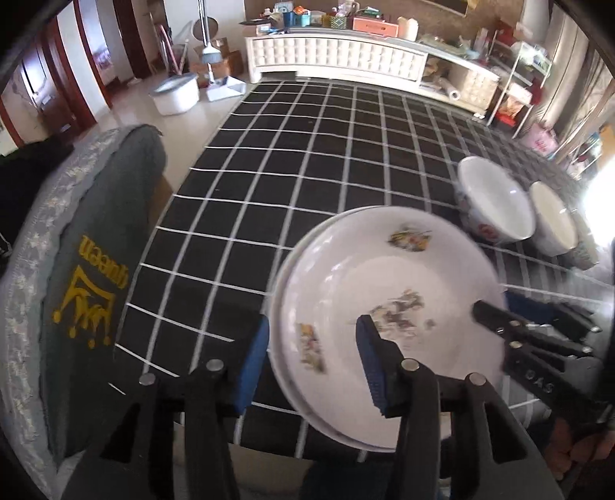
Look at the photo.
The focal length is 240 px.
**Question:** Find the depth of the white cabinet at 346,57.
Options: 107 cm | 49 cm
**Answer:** 107 cm

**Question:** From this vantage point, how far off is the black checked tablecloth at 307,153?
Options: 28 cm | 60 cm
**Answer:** 28 cm

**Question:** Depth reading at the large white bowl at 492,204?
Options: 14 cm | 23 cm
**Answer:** 23 cm

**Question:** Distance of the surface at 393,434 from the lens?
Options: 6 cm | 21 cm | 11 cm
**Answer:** 11 cm

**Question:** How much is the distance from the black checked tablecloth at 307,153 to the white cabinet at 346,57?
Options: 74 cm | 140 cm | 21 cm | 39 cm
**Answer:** 140 cm

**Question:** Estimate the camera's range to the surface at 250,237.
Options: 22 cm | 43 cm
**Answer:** 22 cm

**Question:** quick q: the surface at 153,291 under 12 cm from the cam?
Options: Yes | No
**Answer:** No

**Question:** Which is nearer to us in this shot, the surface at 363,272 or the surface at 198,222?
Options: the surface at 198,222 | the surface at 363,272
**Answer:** the surface at 363,272

